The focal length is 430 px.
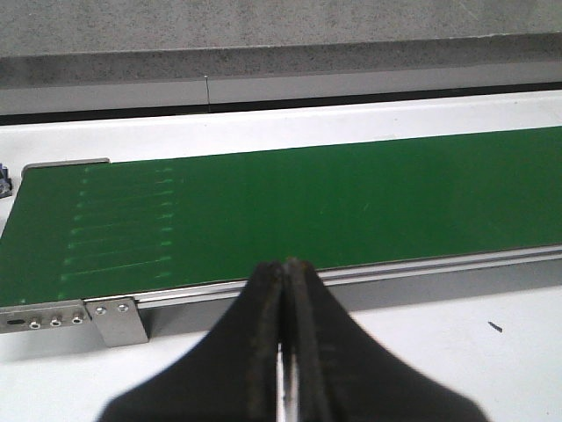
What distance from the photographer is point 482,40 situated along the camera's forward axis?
565 mm

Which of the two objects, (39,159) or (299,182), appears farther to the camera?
(39,159)

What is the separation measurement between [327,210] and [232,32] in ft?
0.966

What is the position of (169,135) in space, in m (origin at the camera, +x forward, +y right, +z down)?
(0.551, -0.143, -0.071)

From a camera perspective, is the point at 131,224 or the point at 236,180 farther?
the point at 236,180

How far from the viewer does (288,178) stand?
408mm

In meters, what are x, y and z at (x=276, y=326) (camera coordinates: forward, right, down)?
(0.089, -0.001, 0.028)

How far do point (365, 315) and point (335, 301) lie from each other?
31.3cm

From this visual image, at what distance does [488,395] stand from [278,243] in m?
0.202

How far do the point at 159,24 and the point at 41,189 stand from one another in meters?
0.276

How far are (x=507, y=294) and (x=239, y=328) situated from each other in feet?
1.301

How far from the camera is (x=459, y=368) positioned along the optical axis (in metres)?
0.353

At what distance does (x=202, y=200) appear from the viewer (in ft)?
1.266

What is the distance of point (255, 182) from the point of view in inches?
15.88

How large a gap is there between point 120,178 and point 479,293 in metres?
0.350

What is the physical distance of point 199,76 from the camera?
545 millimetres

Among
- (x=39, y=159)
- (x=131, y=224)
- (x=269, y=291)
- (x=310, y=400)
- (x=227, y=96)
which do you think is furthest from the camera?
(x=227, y=96)

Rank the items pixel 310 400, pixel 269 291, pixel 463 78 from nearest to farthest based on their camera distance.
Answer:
pixel 310 400 → pixel 269 291 → pixel 463 78

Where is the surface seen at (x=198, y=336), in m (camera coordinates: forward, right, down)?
(0.367, -0.070, 0.123)

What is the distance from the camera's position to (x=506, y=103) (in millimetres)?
626

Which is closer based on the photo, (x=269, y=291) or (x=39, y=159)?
(x=269, y=291)

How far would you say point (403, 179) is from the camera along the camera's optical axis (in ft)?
1.344

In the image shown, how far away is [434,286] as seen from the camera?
0.409m
